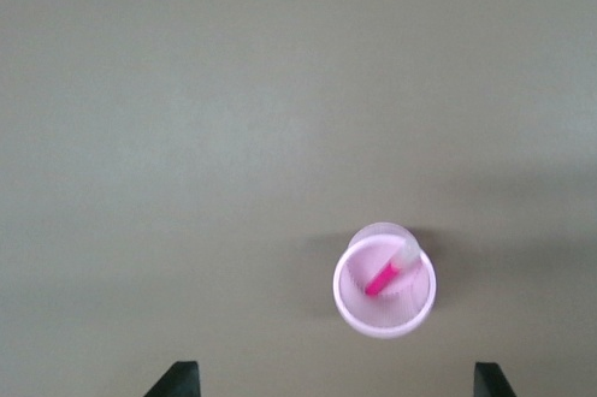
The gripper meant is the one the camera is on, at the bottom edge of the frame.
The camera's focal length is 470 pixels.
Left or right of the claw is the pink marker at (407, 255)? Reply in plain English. To grasp the pink marker at (407, 255), the jaws have to slide right.
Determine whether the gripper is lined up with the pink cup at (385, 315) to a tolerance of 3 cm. no
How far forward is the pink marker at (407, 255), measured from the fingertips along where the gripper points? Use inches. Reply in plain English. Measured along the approach axis, the fingertips are short of the pink marker at (407, 255) by 9.4 in.
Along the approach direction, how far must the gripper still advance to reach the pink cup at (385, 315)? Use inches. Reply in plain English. Looking down the gripper's axis, the fingertips are behind the pink cup at (385, 315) by 11.2 in.
